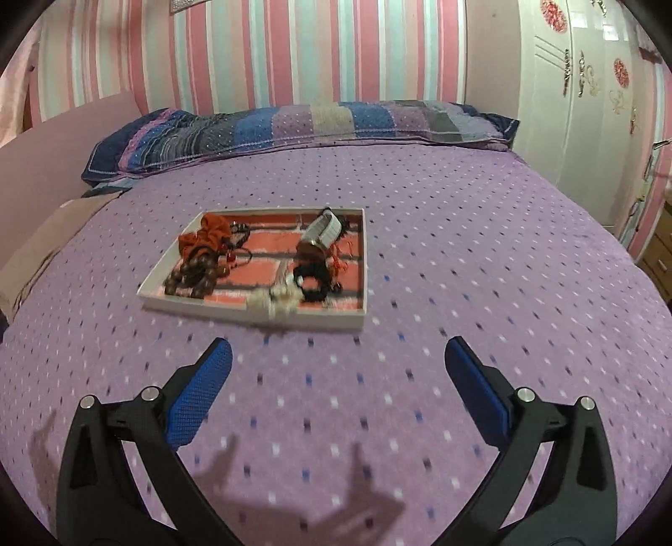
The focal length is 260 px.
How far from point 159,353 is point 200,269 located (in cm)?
14.5

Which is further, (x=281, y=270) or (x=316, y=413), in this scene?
(x=281, y=270)

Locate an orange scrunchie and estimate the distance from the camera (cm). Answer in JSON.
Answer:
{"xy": [208, 233], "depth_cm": 41.0}

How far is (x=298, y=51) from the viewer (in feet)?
3.721

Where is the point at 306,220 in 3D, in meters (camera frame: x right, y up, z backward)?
(-0.053, 0.087, -0.477)

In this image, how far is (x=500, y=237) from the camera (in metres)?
0.430

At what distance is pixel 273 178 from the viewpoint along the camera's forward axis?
2.261 ft

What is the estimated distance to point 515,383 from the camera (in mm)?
218

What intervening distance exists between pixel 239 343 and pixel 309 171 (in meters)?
0.578

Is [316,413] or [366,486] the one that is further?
[316,413]

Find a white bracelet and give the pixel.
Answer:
(325, 227)

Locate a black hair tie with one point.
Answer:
[313,279]

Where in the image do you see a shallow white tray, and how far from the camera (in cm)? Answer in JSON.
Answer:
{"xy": [310, 317], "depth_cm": 28.6}

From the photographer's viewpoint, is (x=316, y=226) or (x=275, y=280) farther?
(x=316, y=226)

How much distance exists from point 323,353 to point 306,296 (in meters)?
0.084

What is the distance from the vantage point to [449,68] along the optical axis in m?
1.175

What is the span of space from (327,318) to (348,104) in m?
1.199

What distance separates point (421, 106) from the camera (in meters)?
1.086

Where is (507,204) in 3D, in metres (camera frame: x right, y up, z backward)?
(0.438, 0.160, -0.539)

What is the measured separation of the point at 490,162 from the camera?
32.08 inches

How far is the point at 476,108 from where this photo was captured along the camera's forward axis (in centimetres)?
119.7
